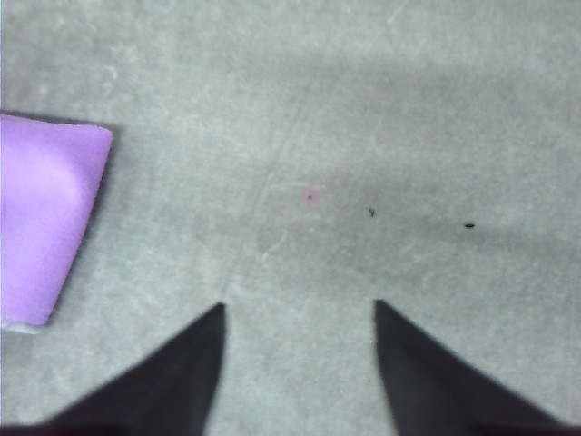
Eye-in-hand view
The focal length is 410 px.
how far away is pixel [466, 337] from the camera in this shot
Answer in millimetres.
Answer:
About 216 mm from the camera.
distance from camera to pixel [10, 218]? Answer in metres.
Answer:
The camera is 0.256 m from pixel [10, 218].
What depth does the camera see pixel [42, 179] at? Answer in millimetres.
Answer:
250 mm from the camera.
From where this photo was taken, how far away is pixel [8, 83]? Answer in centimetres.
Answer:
That's 28.9 cm.
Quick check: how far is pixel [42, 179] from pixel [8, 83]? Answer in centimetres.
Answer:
Best guess: 9.4 cm.
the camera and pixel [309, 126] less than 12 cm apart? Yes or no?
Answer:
No
